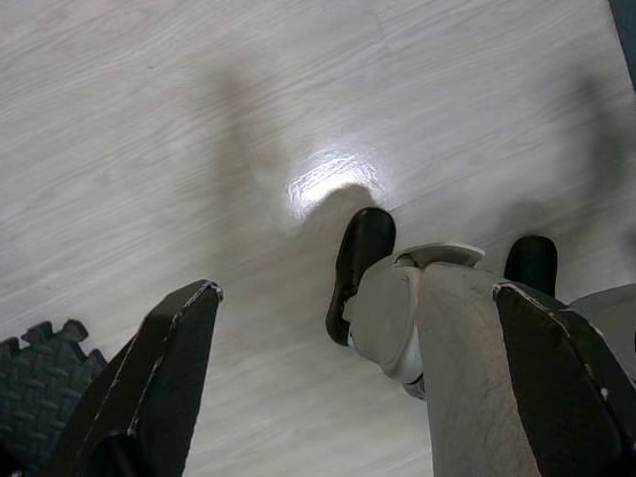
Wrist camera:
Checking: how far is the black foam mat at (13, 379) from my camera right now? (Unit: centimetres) Roughly 65.1 cm from the viewpoint.
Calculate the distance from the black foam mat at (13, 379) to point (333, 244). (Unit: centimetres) Roughly 48.6 cm in a straight line.
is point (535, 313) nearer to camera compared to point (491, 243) Yes.
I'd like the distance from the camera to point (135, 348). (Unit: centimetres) It's 7.7 cm away.
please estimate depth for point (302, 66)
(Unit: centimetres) Roughly 60.4 cm.
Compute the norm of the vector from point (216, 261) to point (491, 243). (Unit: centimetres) It's about 38.4 cm.
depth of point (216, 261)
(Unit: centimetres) It's 64.4 cm away.
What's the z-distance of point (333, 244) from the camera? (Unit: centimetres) It's about 64.4 cm away.
